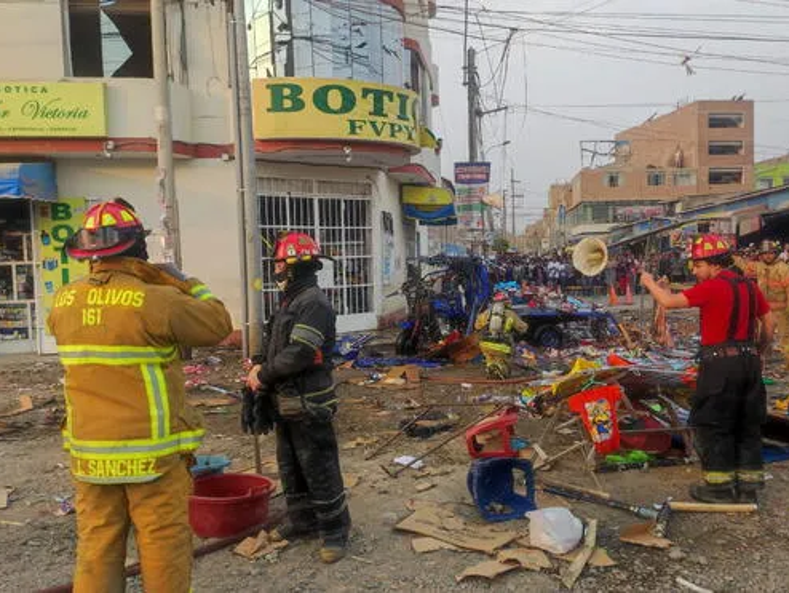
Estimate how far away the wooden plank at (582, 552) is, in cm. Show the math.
Endpoints: (597, 521), (566, 588)
Real span ~ 42.1 cm
Apparent span = sqrt((597 - 566)**2 + (588 - 521)**2) = 74 px
Focal length ~ 730 px
Depth = focal length * real span / apparent span = 730 * 42.1 / 74 = 415.3 cm
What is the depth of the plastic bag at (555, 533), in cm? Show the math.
Endpoints: (527, 529), (584, 529)
Real span ~ 33.9 cm
Apparent span = 584 - 527 = 57 px
Depth = focal length * real span / apparent span = 730 * 33.9 / 57 = 434.2 cm
